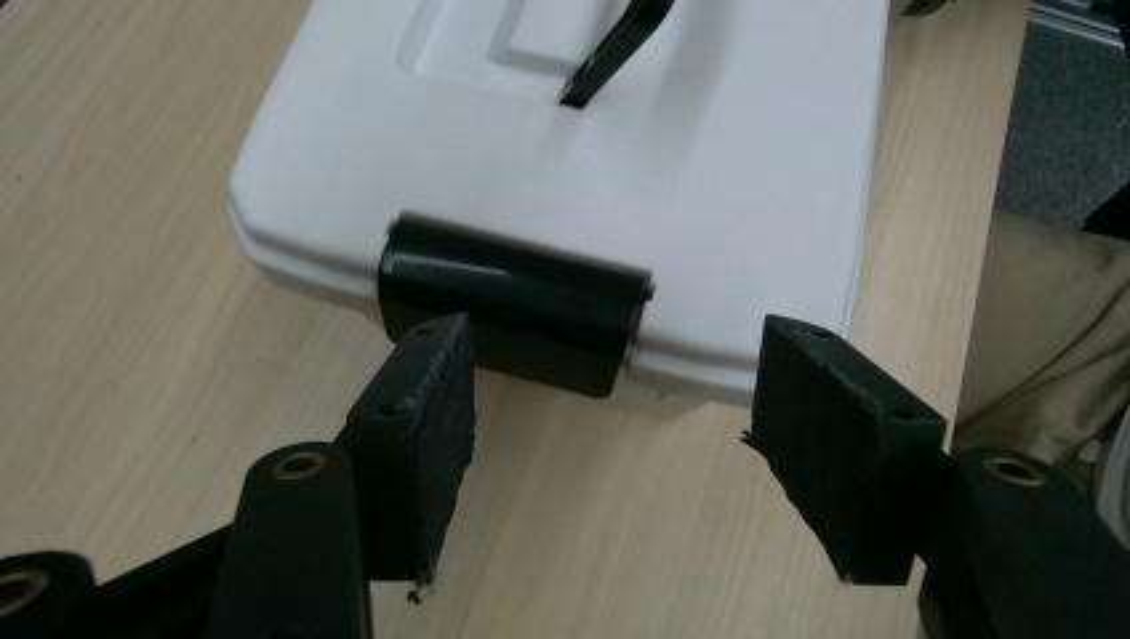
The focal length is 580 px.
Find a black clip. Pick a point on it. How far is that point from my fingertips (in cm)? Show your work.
Where the fingertips would meet: at (617, 352), depth ≈ 11.2 cm
Black clip: at (515, 304), depth ≈ 14.6 cm
Ahead = object depth - fingertip depth = 14.6 - 11.2 = 3.4 cm
Right of the fingertips ≈ -2.2 cm
Down from the fingertips ≈ -1.0 cm
Total distance = √(ahead² + right² + down²) = √(3.4² + (-2.2)² + (-1.0)²) = 4.2 cm
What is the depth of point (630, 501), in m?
0.272
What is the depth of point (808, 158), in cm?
16.0
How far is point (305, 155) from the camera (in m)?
0.158
